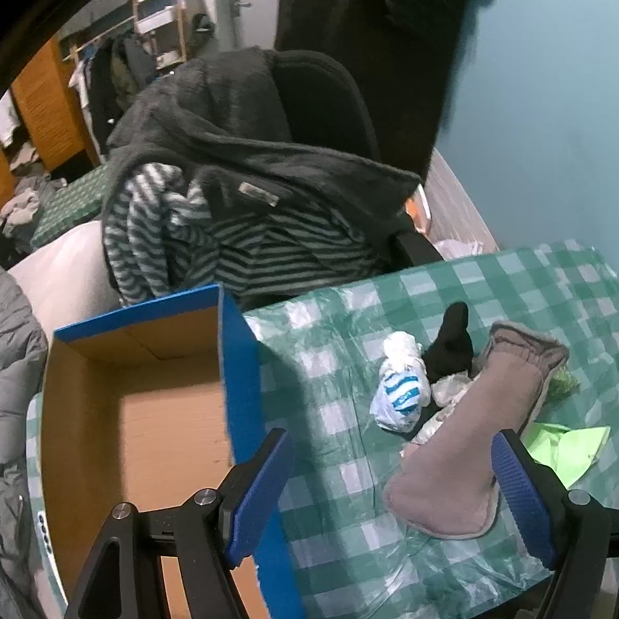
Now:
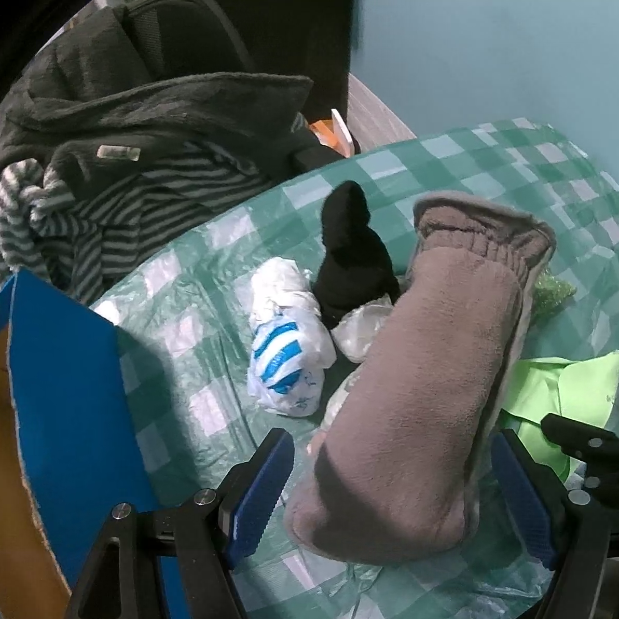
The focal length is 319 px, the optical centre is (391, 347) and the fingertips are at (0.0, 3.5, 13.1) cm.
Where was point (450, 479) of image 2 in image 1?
[483, 483]
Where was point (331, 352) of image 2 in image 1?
[429, 397]
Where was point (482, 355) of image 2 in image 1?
[516, 412]
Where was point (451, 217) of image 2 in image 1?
[513, 336]
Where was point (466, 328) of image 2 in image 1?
[510, 397]
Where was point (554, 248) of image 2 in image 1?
[567, 358]
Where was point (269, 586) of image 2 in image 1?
[344, 545]
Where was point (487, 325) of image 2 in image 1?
[521, 396]
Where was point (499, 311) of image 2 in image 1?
[528, 391]
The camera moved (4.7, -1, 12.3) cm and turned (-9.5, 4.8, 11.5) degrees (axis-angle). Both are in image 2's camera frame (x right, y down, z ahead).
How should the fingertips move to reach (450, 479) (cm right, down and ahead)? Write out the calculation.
In image 1: (483, 483)
Lens distortion: too large to triangulate
Depth ≈ 14.5 cm
Right of the camera ≈ 2.9 cm
Down from the camera ≈ 6.4 cm
Offset = (right, down, depth) - fingertips = (2.9, 6.4, 14.5) - (0.0, 3.5, 13.1) = (2.9, 2.9, 1.4) cm
Between the fingers? no
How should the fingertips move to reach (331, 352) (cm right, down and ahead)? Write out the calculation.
In image 1: (429, 397)
Lens distortion: small
With the camera's turn undone = (429, 397) rotated by (9.5, -4.8, -11.5) degrees = (406, 338)
Disparity in x = 406 - 331 = 75 px
Pixels from centre = 406 - 391 = 15 px
Depth = (focal length × move right - pixels from centre × move ahead) / disparity = (319 × 4.7 - 15 × 12.3) / 75 = (1499.3 - 184.5) / 75 = 1314.8 / 75 = 17.5 cm
Right of the camera = (x - centre x) × depth / focal length = (331 - 391) × 17.5 / 319 = -3.3 cm
Down from the camera = (y - centre y) × depth / focal length = (352 - 347) × 17.5 / 319 = 0.3 cm
Offset = (right, down, depth) - fingertips = (-3.3, 0.3, 17.5) - (0.0, 3.5, 13.1) = (-3.3, -3.2, 4.4) cm
Between the fingers? no
